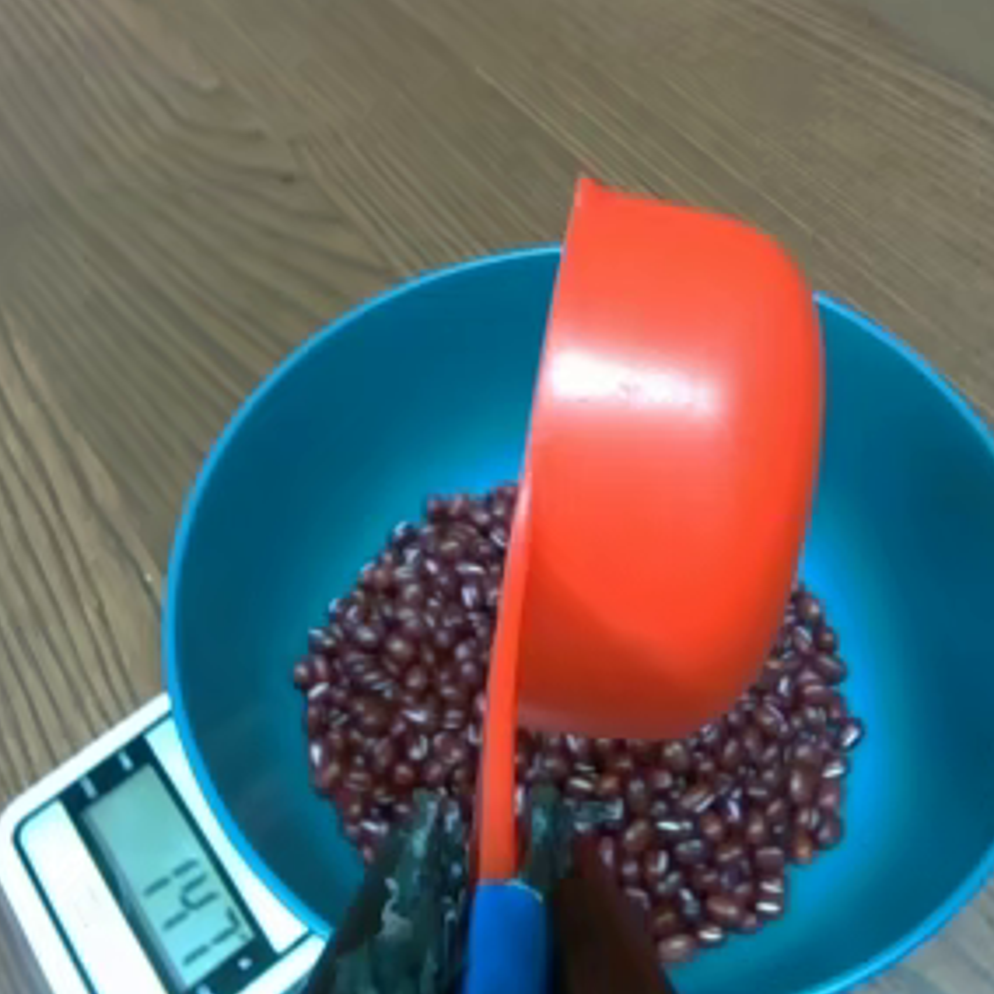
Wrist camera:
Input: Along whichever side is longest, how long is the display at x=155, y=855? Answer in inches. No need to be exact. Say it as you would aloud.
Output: two inches
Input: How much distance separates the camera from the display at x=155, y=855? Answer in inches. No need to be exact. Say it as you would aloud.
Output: eleven inches
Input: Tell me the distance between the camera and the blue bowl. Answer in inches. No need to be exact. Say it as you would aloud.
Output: eleven inches
